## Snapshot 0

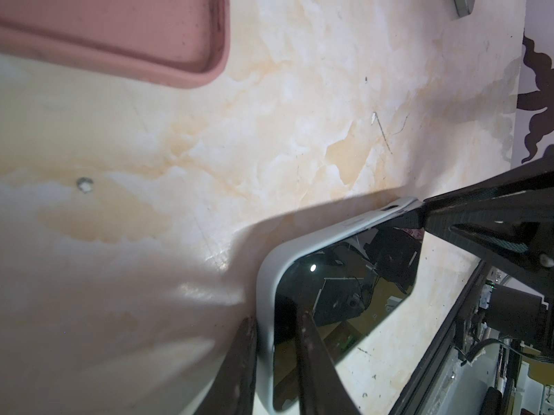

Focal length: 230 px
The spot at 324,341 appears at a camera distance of 0.103m.
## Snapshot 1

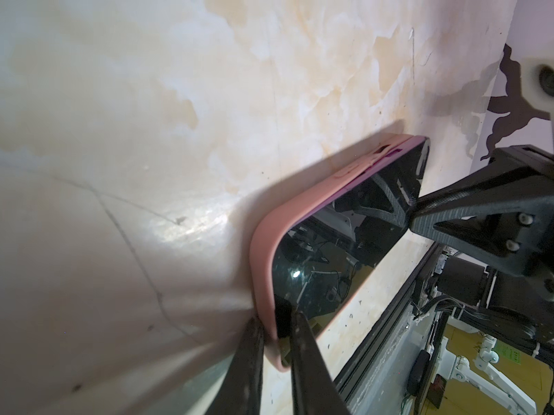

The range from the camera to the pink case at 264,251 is 0.079m.
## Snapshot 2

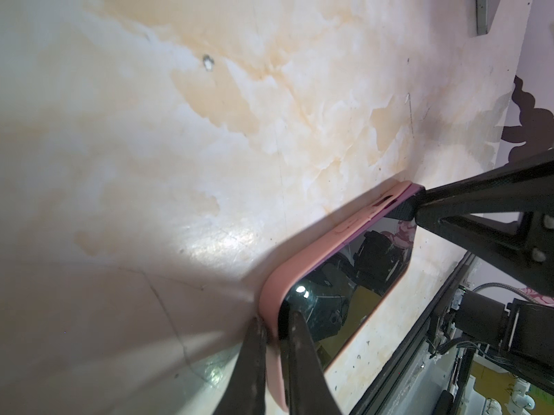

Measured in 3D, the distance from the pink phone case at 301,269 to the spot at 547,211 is 0.130m.
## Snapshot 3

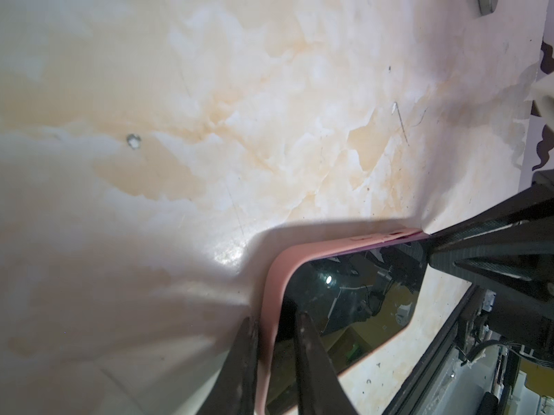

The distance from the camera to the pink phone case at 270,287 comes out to 0.095m.
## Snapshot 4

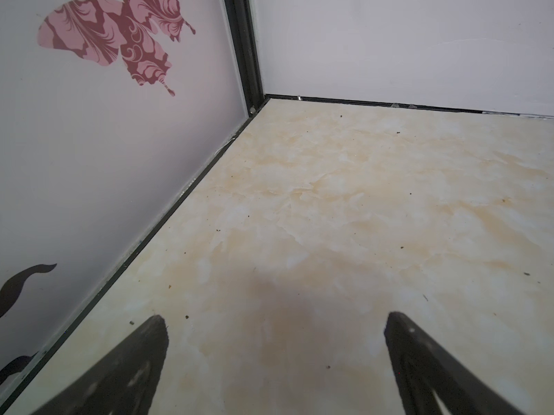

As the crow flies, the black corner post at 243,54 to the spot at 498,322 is 0.471m.
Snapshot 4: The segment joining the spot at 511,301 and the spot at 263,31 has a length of 0.471m.
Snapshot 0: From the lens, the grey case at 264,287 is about 0.089m away.
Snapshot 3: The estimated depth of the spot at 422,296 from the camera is 0.225m.
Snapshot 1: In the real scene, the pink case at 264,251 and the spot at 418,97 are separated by 0.171m, point to point.
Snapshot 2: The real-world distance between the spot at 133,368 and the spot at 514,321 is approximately 0.468m.
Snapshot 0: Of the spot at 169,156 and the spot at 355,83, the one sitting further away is the spot at 355,83.
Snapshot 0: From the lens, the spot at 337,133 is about 0.120m away.
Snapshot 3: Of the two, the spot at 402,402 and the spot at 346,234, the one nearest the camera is the spot at 346,234.
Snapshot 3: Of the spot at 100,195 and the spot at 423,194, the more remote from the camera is the spot at 423,194.
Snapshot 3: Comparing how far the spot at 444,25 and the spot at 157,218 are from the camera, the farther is the spot at 444,25.
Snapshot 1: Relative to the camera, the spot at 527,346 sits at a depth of 0.316m.
